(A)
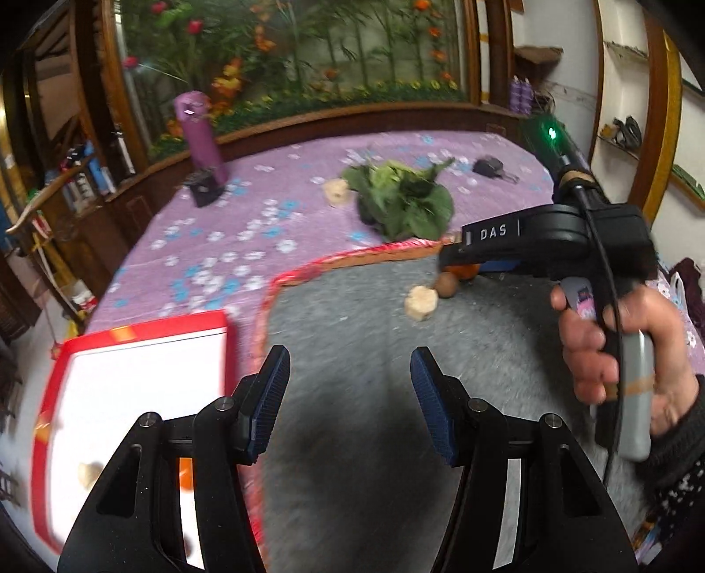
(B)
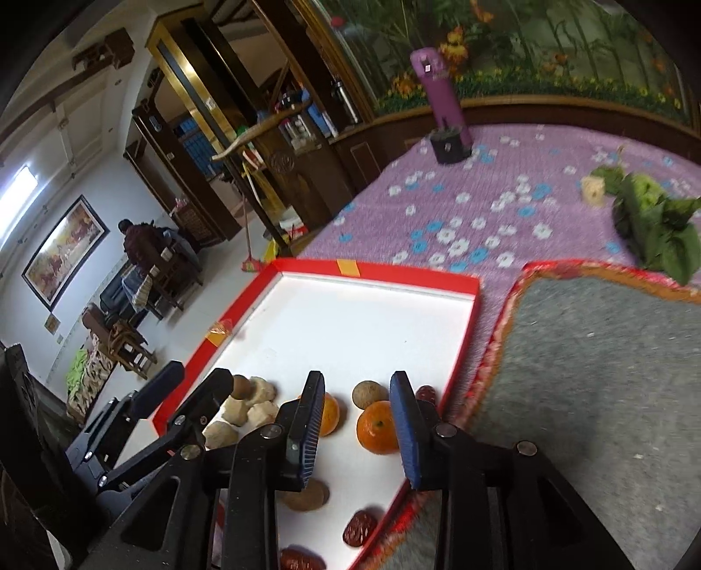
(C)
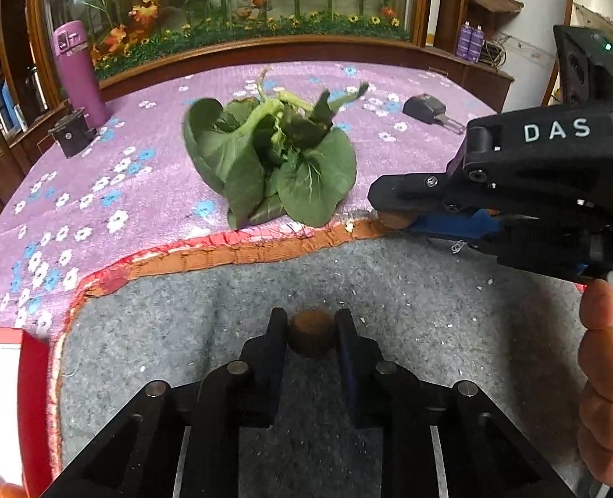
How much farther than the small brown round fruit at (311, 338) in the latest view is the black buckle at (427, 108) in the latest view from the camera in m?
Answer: About 0.175 m.
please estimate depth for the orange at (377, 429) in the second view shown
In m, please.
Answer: About 0.148 m.
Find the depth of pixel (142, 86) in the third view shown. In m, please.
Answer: About 0.859 m.
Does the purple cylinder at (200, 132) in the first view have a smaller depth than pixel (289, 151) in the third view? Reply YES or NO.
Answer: NO.
